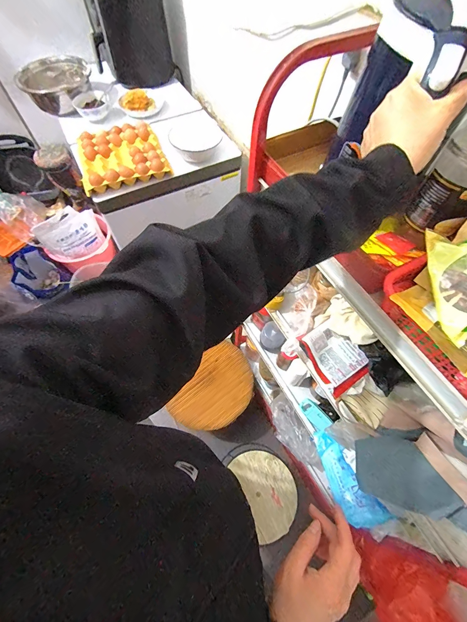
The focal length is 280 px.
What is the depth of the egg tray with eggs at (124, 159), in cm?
90.8
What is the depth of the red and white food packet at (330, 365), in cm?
63.9
